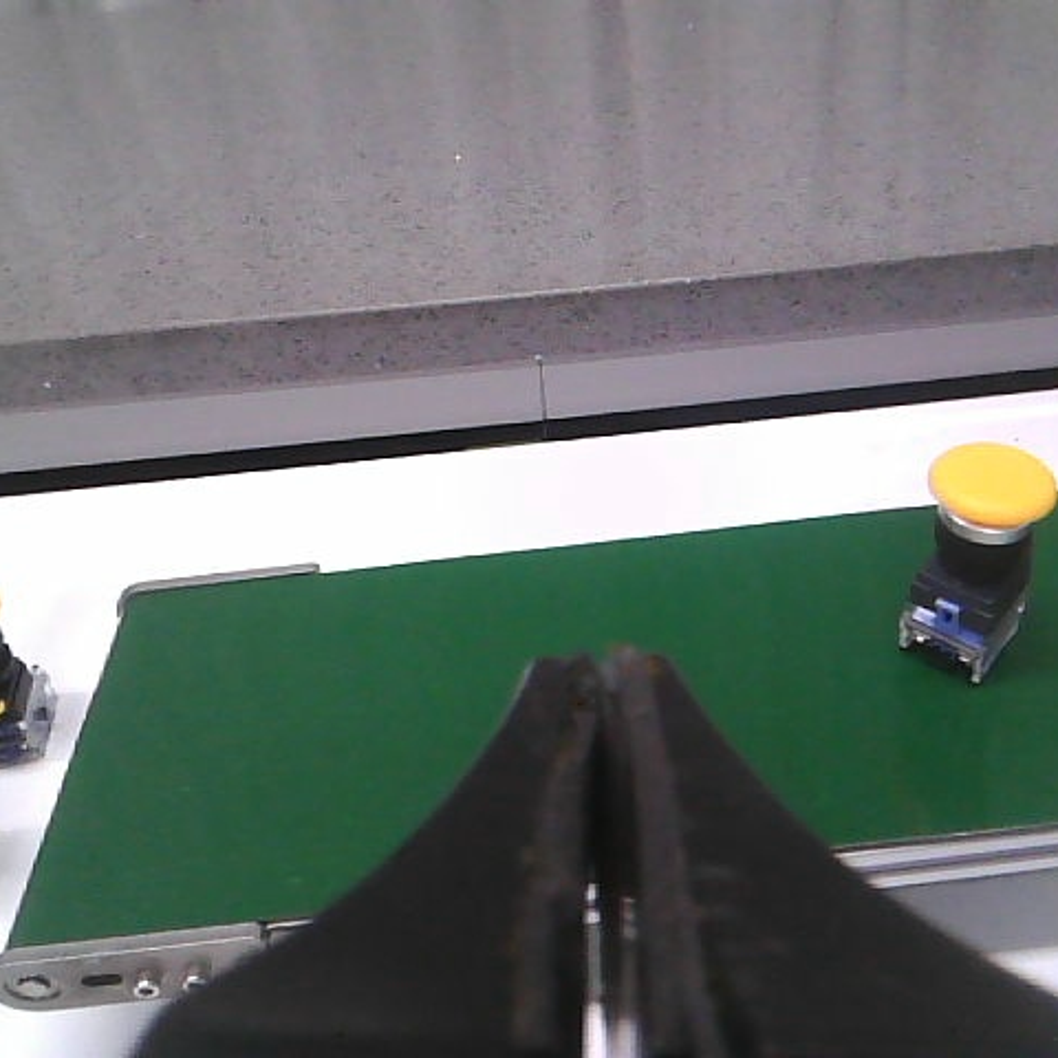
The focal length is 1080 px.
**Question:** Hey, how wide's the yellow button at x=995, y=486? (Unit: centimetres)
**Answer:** about 3.6 cm

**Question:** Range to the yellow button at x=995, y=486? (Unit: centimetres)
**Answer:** about 33.1 cm

